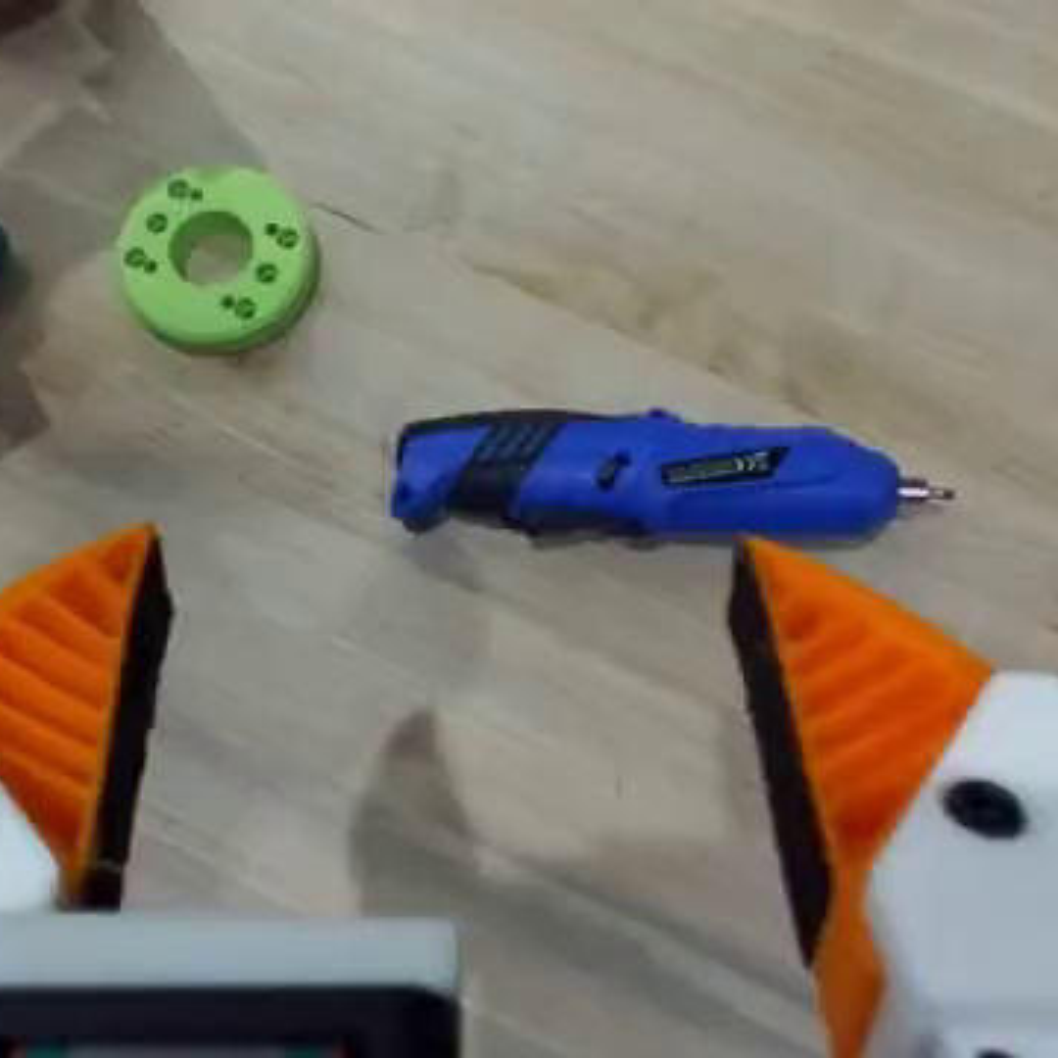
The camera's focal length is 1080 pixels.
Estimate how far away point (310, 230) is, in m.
0.485
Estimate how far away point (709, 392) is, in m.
0.476
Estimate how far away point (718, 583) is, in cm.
45.3
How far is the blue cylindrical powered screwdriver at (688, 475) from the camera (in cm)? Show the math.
Physical size ~ 21.8 cm
Edge pixels: (398, 468), (924, 481)
Size in pixels = sqrt((924 - 398)**2 + (481 - 468)**2) = 526 px
Depth = focal length * physical size / size in pixels = 1080 * 21.8 / 526 = 44.8 cm
